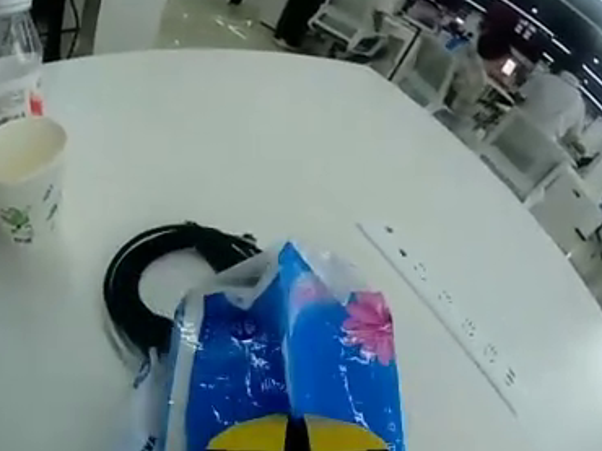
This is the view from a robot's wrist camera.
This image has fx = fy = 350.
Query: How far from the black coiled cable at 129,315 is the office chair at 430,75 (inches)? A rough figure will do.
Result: Roughly 97 in.
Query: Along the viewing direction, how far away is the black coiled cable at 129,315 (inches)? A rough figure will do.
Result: Roughly 8 in.
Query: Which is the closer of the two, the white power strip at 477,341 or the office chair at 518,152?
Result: The white power strip.
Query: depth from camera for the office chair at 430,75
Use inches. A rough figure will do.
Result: Roughly 78 in.
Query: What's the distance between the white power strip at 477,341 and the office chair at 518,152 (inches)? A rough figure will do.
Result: Roughly 73 in.
